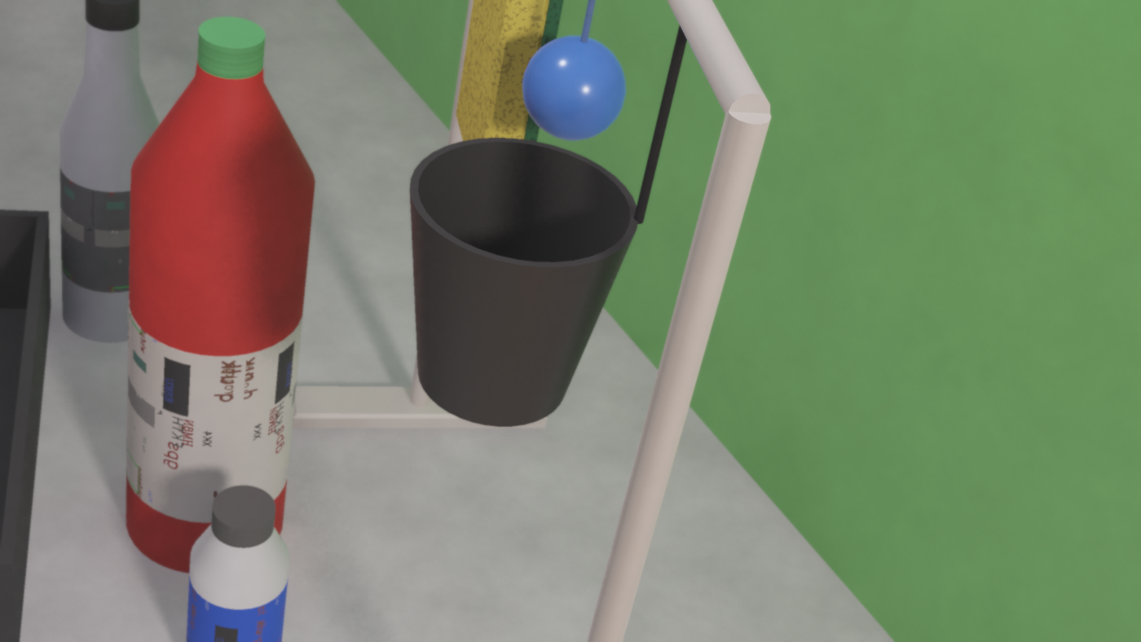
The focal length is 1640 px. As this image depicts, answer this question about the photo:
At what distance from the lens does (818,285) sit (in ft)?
3.118

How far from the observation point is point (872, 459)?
938 mm

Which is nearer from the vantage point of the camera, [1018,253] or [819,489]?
[1018,253]

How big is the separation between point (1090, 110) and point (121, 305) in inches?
23.39

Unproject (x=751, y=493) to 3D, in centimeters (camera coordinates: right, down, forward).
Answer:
(11.4, 10.9, 103.3)

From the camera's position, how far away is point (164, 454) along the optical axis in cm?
85.1

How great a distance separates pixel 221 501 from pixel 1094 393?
0.423 meters

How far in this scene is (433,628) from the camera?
898 millimetres

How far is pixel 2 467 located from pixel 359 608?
0.224 metres

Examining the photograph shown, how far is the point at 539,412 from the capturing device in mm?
615

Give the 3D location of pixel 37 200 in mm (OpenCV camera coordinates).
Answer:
(-374, -84, 1149)

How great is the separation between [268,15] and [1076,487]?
87.3 centimetres

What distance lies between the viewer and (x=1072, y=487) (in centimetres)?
80.9

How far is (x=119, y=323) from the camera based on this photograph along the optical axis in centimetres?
103.4

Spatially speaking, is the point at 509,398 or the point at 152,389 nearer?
the point at 509,398

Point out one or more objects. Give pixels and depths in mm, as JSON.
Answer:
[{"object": "bottle", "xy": [239, 572], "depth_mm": 788}]

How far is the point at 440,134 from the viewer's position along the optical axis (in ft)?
4.308

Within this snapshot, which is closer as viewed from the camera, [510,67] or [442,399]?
[442,399]
